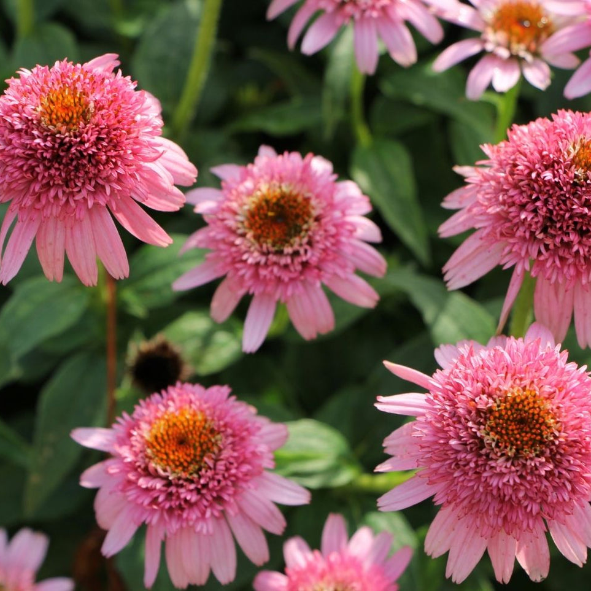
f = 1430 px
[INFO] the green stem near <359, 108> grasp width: 0.2 in
